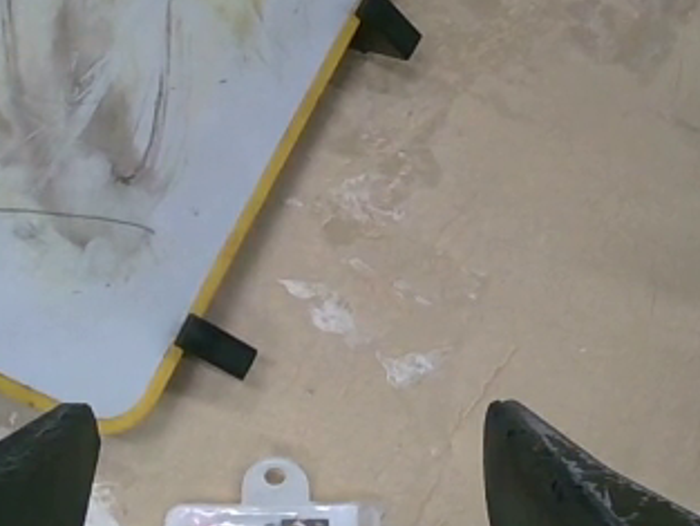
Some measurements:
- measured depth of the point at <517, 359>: 13.9 in
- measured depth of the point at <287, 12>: 13.2 in
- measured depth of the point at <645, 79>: 15.1 in
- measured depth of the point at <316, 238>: 14.1 in
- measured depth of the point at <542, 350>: 14.0 in
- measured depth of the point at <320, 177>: 14.3 in
